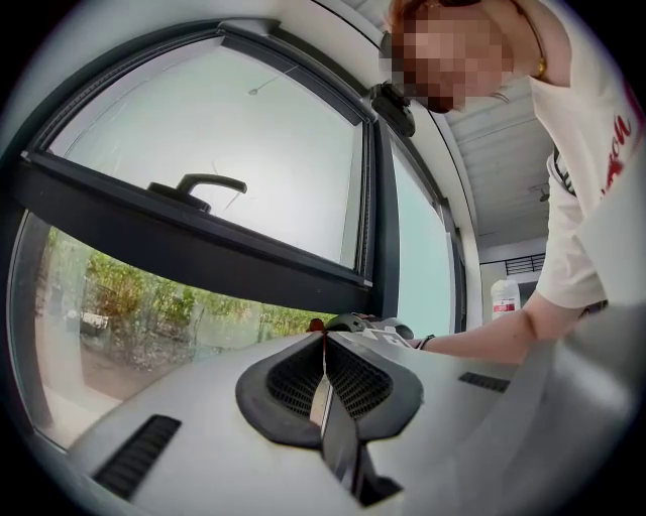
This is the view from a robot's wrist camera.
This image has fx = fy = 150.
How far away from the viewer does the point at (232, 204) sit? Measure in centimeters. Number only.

26.5

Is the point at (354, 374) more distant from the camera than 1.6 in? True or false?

True

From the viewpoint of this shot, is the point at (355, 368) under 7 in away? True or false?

True

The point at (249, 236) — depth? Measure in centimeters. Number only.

21.4

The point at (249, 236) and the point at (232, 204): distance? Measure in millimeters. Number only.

112

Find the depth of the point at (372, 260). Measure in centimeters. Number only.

38.0

